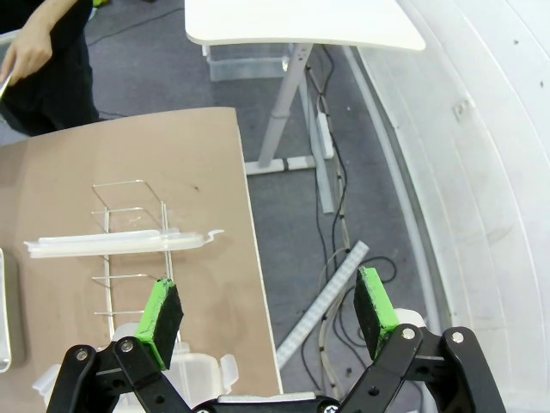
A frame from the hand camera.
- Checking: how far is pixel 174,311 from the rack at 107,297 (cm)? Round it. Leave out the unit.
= 32
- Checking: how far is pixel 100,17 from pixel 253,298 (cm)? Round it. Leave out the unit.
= 224
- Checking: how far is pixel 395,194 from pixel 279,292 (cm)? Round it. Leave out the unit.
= 79
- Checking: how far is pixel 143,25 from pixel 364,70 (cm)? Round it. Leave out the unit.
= 146
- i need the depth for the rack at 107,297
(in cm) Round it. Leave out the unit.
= 37
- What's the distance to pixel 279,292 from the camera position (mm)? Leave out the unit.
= 1309
